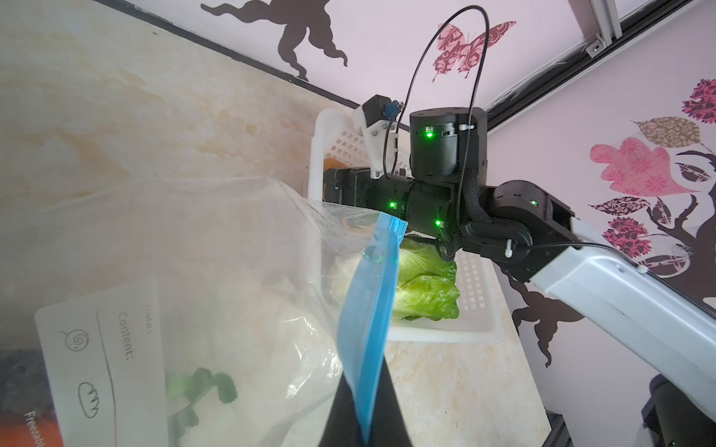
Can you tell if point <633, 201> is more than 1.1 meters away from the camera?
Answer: no
